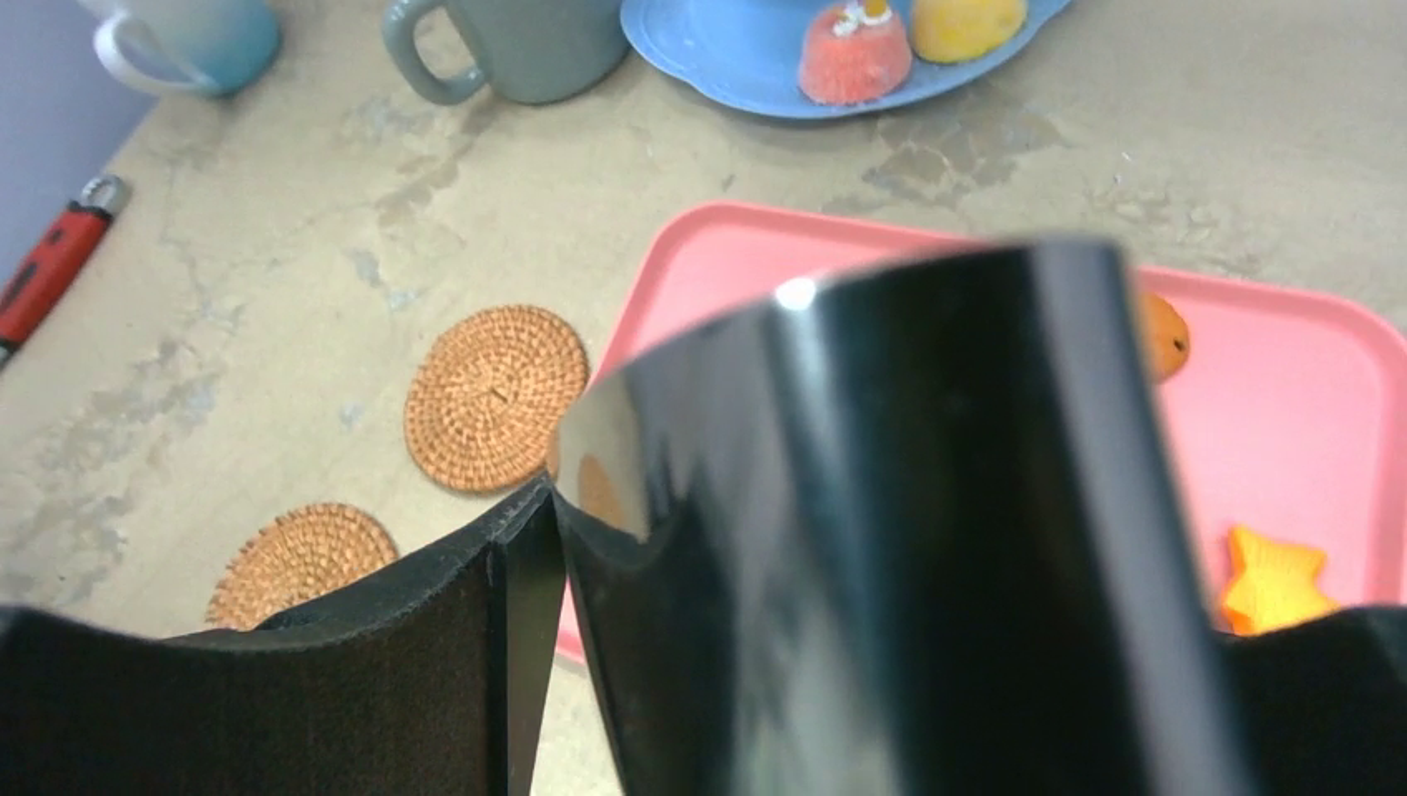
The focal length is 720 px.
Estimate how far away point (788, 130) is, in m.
0.375
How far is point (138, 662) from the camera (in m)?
0.040
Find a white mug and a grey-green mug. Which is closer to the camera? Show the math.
White mug: at (213, 37), depth ≈ 48.1 cm
Grey-green mug: at (550, 45), depth ≈ 39.1 cm
Depths: 39.1 < 48.1
Closer: grey-green mug
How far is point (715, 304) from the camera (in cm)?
34.4
